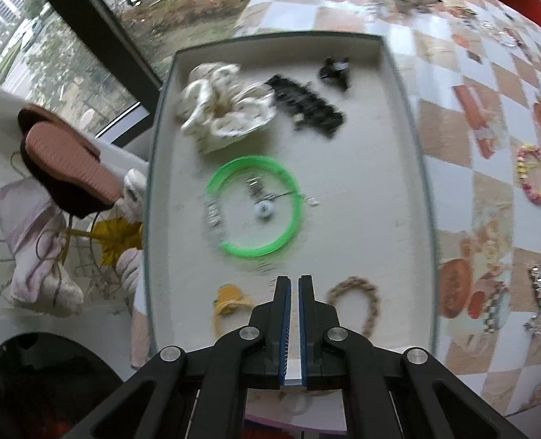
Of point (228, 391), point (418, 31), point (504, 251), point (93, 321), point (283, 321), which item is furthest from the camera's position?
point (93, 321)

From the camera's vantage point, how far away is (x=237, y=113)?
0.625 feet

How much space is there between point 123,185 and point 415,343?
29.35 inches

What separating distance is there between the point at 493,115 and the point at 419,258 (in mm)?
212

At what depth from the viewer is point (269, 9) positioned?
0.251m

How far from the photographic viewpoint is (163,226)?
205 mm

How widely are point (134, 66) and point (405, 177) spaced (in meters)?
0.692

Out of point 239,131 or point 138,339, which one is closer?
point 239,131

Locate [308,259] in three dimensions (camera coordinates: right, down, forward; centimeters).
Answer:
(2.9, 3.1, 19.2)

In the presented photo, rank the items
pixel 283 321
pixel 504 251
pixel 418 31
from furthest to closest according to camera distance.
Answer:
pixel 418 31 > pixel 504 251 > pixel 283 321

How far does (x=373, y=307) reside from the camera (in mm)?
179

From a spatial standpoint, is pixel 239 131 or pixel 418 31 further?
pixel 418 31

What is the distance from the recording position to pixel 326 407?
0.172 m

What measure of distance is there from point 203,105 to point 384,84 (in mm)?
174

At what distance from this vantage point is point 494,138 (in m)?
0.188

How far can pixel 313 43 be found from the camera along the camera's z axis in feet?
0.668

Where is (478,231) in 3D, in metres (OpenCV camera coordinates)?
(0.193, 0.011, 0.178)

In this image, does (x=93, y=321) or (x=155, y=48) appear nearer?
(x=93, y=321)

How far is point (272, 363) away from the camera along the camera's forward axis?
0.071 meters

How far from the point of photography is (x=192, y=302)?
0.199 metres

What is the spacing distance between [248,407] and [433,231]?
21.3 cm

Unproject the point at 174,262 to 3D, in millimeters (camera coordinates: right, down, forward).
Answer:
(-83, 37, 206)

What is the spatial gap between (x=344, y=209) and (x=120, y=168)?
68.6 cm
